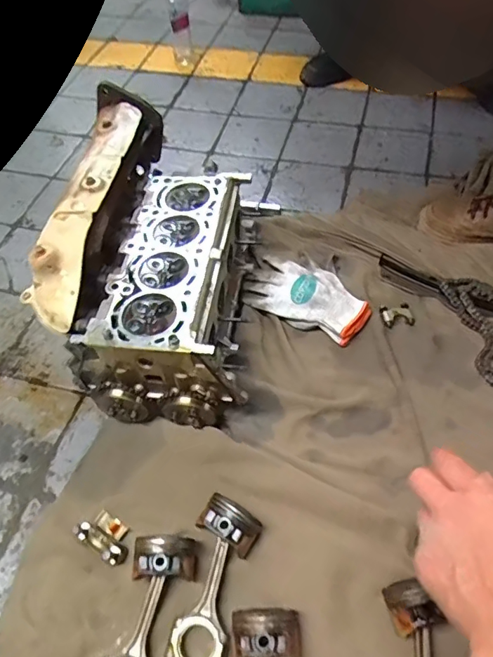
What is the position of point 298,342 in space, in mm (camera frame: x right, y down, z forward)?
(80, 21, 754)

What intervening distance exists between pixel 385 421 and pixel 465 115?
692mm

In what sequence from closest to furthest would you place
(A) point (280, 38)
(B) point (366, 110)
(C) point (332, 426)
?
(C) point (332, 426), (B) point (366, 110), (A) point (280, 38)

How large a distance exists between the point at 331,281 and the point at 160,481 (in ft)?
1.294

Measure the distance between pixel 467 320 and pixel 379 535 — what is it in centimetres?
36.1

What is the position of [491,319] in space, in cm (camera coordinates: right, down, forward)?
(37.4, -1.4, 74.3)

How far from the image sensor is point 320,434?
2.212 ft

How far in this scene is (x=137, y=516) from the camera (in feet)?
1.988

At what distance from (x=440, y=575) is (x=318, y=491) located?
0.291 metres

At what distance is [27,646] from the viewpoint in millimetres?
524

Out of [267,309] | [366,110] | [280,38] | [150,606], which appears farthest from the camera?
[280,38]

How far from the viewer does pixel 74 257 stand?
594 millimetres

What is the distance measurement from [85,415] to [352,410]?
1.249 feet

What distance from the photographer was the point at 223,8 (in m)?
1.211

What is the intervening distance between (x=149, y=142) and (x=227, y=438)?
1.532 ft

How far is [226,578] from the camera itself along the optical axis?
1.819 feet

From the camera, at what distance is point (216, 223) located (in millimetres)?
672

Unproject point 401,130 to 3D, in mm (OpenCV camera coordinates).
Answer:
(316, -404, 992)

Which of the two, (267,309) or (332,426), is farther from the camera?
(267,309)

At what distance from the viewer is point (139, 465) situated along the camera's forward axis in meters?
0.641

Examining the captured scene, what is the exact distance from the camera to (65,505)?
0.619m

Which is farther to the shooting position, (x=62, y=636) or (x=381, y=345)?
(x=381, y=345)

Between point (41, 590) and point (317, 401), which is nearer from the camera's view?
point (41, 590)
